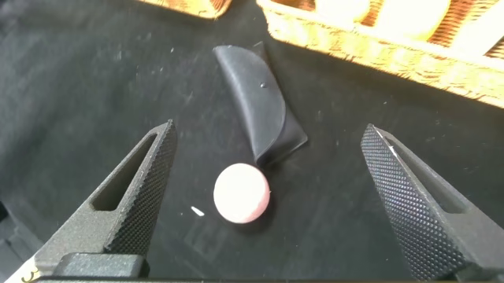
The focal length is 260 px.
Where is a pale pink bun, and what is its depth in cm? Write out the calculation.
Location: (242, 188)
Opposite edges: (241, 163), (241, 222)
Apparent size = 222 - 163 = 59 px
Actual size ~ 6.7 cm
Depth = focal length * actual size / apparent size = 260 * 6.7 / 59 = 29.5 cm
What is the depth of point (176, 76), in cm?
41.0
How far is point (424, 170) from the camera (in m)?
0.096
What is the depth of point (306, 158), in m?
0.315
